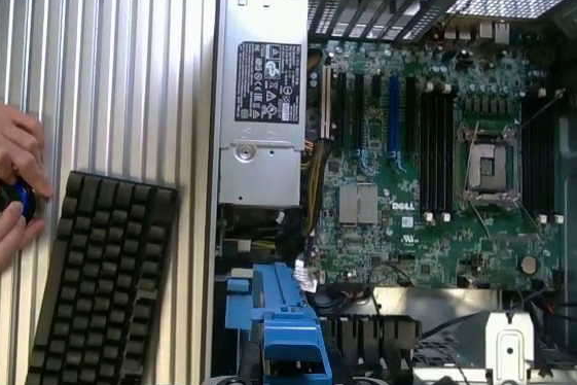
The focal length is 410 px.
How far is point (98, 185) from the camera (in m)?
0.445
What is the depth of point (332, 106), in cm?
46.8
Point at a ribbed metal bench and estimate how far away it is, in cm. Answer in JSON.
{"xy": [114, 69], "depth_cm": 48.2}
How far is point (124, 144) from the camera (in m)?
0.478
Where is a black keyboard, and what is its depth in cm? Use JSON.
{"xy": [98, 294], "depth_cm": 44.0}
